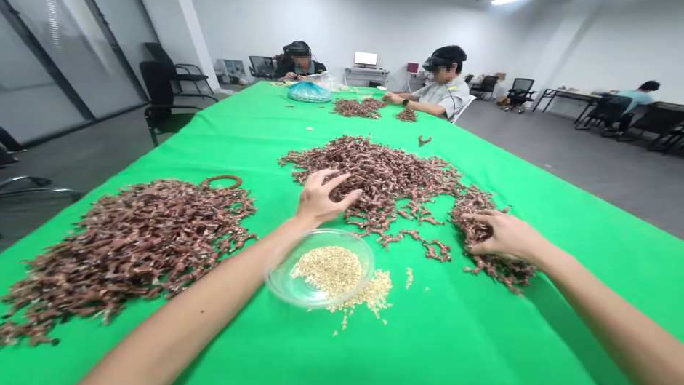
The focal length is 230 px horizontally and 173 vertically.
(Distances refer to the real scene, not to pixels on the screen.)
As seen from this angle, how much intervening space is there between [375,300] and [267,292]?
14.7 centimetres

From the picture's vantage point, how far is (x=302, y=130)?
932mm

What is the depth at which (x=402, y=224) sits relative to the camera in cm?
46.2

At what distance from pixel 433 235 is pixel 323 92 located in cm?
139.6

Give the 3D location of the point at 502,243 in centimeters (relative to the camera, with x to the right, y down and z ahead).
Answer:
(24.6, 10.4, 33.1)

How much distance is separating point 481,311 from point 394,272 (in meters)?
0.134

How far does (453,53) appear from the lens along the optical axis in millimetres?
1234

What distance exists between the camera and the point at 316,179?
18.13 inches

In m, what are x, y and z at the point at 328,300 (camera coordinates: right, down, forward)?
(-0.016, 0.192, 0.341)

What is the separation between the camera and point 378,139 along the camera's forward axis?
2.938ft

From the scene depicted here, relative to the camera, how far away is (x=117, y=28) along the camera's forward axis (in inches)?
101.18

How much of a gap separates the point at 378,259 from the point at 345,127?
2.680 feet

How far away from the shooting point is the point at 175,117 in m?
2.165

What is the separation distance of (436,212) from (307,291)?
1.053 feet

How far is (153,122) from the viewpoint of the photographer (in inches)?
70.62

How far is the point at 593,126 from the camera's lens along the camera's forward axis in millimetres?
3839

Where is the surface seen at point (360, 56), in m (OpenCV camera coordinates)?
(0.398, -4.104, 4.819)
